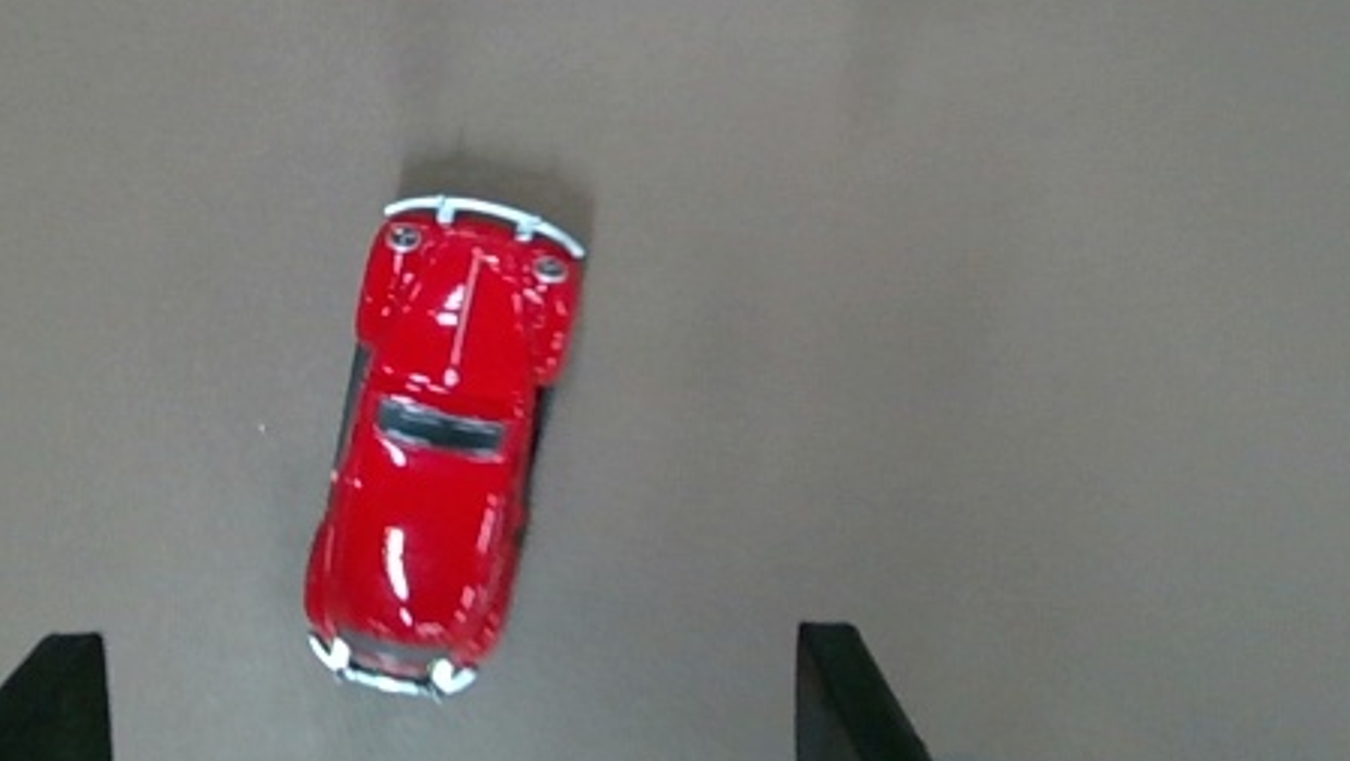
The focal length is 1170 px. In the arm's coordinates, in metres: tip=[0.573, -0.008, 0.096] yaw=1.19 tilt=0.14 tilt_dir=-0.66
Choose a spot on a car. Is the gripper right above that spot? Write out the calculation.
Car: pixel (443, 449)
Going straight down, the gripper lands at: (495, 436)
Offset right in the picture ≈ -0.010 m
Offset up in the picture ≈ -0.002 m
Picture right, in the arm's axes = (cos(yaw), sin(yaw)) = (cos(1.19), sin(1.19)) = (0.372, 0.928)
Picture up, in the arm's axes = (-sin(yaw), cos(yaw)) = (-0.928, 0.372)
Move = offset right * picture right + offset up * picture up = -0.010 * (0.372, 0.928) + (-0.002) * (-0.928, 0.372) = (-0.002, -0.010) m
New position = tip + move = (0.573, -0.008) + (-0.002, -0.010) = (0.571, -0.018) m
Length of the move = sqrt((-0.002)^2 + (-0.010)^2) = 0.010 m
Lined up (within 0.02 m)? 0.010 < 0.02, so yes
